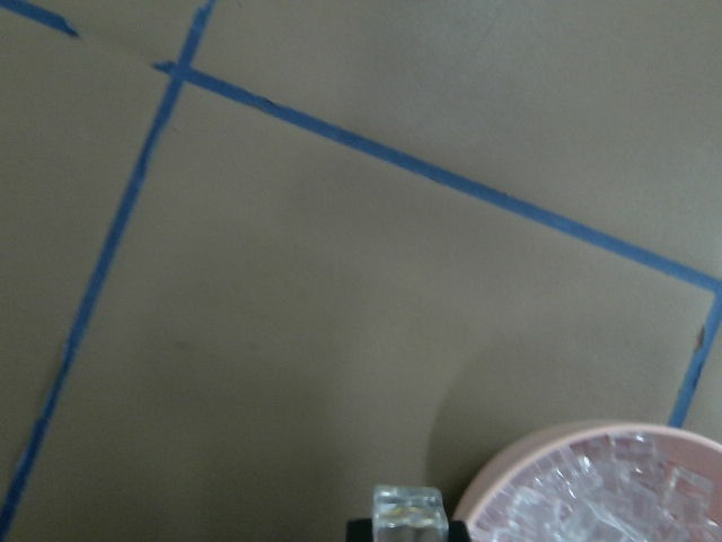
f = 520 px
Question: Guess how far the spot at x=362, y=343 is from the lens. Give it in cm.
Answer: 36.0 cm.

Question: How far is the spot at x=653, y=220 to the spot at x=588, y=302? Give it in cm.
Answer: 7.4 cm.

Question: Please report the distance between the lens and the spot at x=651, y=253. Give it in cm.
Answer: 36.4 cm.

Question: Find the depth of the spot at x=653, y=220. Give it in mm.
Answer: 365 mm.

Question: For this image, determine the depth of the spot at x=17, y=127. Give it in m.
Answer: 0.362 m.

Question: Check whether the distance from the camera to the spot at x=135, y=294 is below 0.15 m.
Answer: No.

